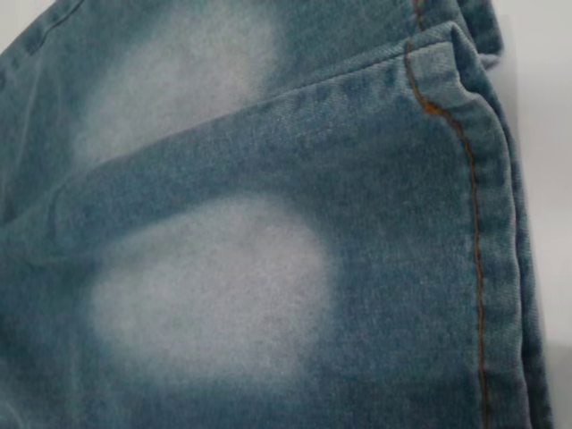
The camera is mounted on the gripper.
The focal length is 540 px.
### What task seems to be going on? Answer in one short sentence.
The camera seems to be viewing a denim garment on a pale surface, perhaps to handle it.

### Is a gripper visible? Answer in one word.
No

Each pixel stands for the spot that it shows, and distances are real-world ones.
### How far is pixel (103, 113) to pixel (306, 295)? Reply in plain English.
The 3D distance between pixel (103, 113) and pixel (306, 295) comes to 0.193 m.

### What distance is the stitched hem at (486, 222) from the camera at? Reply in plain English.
Along the camera's viewing axis, the stitched hem at (486, 222) is 0.192 m out.

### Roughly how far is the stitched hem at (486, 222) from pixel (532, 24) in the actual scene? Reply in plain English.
In the real scene, the stitched hem at (486, 222) and pixel (532, 24) are separated by 0.072 m, point to point.

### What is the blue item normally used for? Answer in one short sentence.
It is a denim garment, normally worn as clothing.

